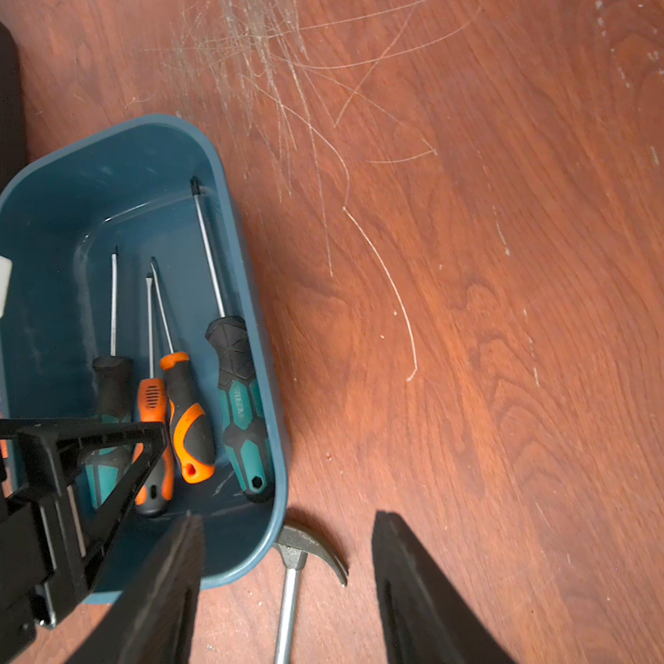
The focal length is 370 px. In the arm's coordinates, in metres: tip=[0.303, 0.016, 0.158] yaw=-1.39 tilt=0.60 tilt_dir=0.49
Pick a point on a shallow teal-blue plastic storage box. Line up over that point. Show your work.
Shallow teal-blue plastic storage box: pixel (99, 197)
Spot straight below the gripper: (344, 439)
Error right in the picture ≈ -0.172 m
Error up in the picture ≈ 0.154 m
Picture right, in the arm's axes = (cos(yaw), sin(yaw)) = (cos(-1.39), sin(-1.39)) = (0.180, -0.984)
Picture up, in the arm's axes = (-sin(yaw), cos(yaw)) = (0.984, 0.180)
Move = error right × picture right + error up × picture up = -0.172 × (0.180, -0.984) + 0.154 × (0.984, 0.180) = (0.121, 0.197) m
Goal = tip + move = (0.303, 0.016) + (0.121, 0.197) = (0.424, 0.213) m
Distance to move = √(0.121² + 0.197²) = 0.231 m
Lined up to begin with (within 0.02 m)? 0.231 ≥ 0.02, so no
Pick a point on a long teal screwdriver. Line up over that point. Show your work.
Long teal screwdriver: pixel (228, 337)
Spot straight below the gripper: (344, 439)
Error right in the picture ≈ -0.070 m
Error up in the picture ≈ 0.058 m
Picture right, in the arm's axes = (cos(yaw), sin(yaw)) = (cos(-1.39), sin(-1.39)) = (0.180, -0.984)
Picture up, in the arm's axes = (-sin(yaw), cos(yaw)) = (0.984, 0.180)
Move = error right × picture right + error up × picture up = -0.070 × (0.180, -0.984) + 0.058 × (0.984, 0.180) = (0.044, 0.079) m
Goal = tip + move = (0.303, 0.016) + (0.044, 0.079) = (0.347, 0.095) m
Distance to move = √(0.044² + 0.079²) = 0.090 m
Lined up to begin with (within 0.02 m)? 0.090 ≥ 0.02, so no
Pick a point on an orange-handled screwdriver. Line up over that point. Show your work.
Orange-handled screwdriver: pixel (159, 489)
Spot straight below the gripper: (344, 439)
Error right in the picture ≈ -0.118 m
Error up in the picture ≈ -0.032 m
Picture right, in the arm's axes = (cos(yaw), sin(yaw)) = (cos(-1.39), sin(-1.39)) = (0.180, -0.984)
Picture up, in the arm's axes = (-sin(yaw), cos(yaw)) = (0.984, 0.180)
Move = error right × picture right + error up × picture up = -0.118 × (0.180, -0.984) + (-0.032) × (0.984, 0.180) = (-0.053, 0.110) m
Goal = tip + move = (0.303, 0.016) + (-0.053, 0.110) = (0.250, 0.126) m
Distance to move = √((-0.053)² + 0.110²) = 0.122 m
Lined up to begin with (within 0.02 m)? 0.122 ≥ 0.02, so no
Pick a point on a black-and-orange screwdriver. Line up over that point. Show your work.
Black-and-orange screwdriver: pixel (188, 418)
Spot straight below the gripper: (344, 439)
Error right in the picture ≈ -0.097 m
Error up in the picture ≈ 0.011 m
Picture right, in the arm's axes = (cos(yaw), sin(yaw)) = (cos(-1.39), sin(-1.39)) = (0.180, -0.984)
Picture up, in the arm's axes = (-sin(yaw), cos(yaw)) = (0.984, 0.180)
Move = error right × picture right + error up × picture up = -0.097 × (0.180, -0.984) + 0.011 × (0.984, 0.180) = (-0.007, 0.097) m
Goal = tip + move = (0.303, 0.016) + (-0.007, 0.097) = (0.296, 0.113) m
Distance to move = √((-0.007)² + 0.097²) = 0.097 m
Lined up to begin with (within 0.02 m)? 0.097 ≥ 0.02, so no
